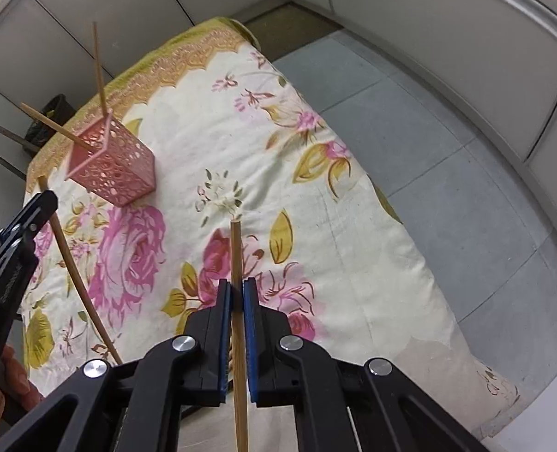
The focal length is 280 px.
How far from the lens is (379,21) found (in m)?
0.58

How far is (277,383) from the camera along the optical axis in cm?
6.8

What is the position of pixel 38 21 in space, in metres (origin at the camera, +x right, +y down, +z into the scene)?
(-0.825, -0.746, 0.531)

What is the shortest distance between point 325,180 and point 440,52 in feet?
1.65

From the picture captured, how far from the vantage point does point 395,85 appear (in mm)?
672

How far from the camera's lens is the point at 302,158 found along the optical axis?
289 mm

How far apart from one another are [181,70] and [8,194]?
72.7 cm

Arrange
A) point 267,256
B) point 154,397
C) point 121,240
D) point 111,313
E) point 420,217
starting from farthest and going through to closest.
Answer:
point 420,217, point 121,240, point 111,313, point 267,256, point 154,397

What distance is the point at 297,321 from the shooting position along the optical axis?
0.23 metres

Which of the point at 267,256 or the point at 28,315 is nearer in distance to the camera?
the point at 267,256

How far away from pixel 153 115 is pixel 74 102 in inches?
34.51

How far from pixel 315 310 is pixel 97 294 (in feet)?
0.90

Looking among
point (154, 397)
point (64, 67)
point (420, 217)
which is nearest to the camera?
point (154, 397)

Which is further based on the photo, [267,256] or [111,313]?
[111,313]

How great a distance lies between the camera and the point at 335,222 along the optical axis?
0.25 m

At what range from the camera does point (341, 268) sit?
23.6cm

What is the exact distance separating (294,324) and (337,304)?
0.04 meters

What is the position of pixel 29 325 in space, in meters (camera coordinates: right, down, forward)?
(-0.411, 0.177, 0.320)

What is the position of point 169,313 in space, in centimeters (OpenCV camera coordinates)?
(-11.0, 9.2, 26.8)

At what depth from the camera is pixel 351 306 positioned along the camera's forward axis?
8.69 inches

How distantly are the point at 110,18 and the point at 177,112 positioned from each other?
2.644 ft

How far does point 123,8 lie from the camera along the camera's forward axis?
69.7cm

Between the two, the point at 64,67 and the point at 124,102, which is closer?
the point at 124,102
